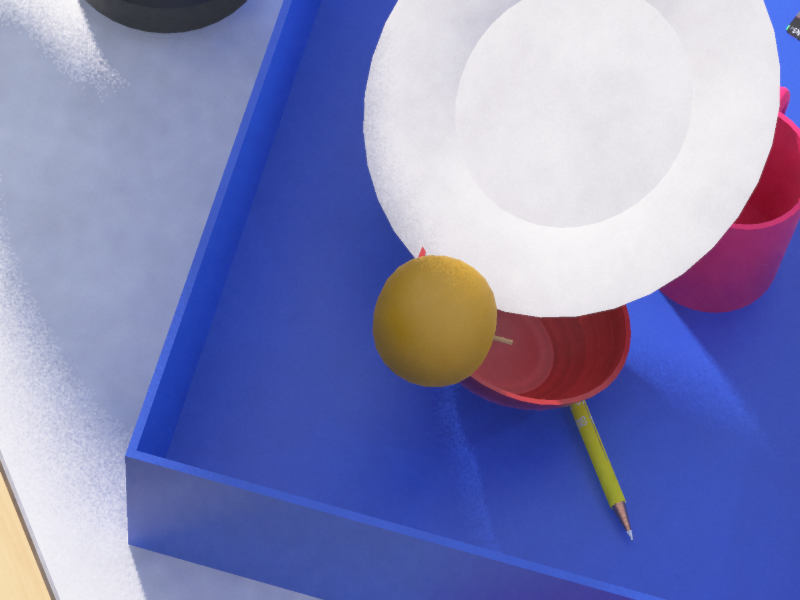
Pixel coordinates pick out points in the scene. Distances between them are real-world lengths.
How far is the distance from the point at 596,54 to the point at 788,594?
0.310 meters

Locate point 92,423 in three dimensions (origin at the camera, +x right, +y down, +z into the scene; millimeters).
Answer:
(-169, 68, 1550)

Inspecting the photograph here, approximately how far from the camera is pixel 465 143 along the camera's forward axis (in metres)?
1.542

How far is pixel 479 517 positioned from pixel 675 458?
11.6 centimetres

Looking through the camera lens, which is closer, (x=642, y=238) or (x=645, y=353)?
(x=642, y=238)

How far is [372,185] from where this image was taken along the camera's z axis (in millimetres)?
1625

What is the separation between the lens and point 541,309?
1.497m

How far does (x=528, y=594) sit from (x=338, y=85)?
36.8 cm

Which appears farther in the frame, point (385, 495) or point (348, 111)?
point (348, 111)

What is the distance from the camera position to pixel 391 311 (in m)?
1.440

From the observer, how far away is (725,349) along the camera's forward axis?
5.231 ft

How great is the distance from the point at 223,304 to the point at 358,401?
95 mm

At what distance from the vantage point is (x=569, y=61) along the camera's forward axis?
5.008 ft

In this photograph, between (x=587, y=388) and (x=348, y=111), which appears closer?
(x=587, y=388)

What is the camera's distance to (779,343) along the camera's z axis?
5.245ft

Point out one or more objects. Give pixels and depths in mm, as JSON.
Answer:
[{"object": "plate", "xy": [570, 139], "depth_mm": 1518}]

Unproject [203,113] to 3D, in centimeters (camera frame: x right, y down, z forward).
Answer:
(-11.4, -10.8, 164.2)

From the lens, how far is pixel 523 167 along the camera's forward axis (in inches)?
60.09
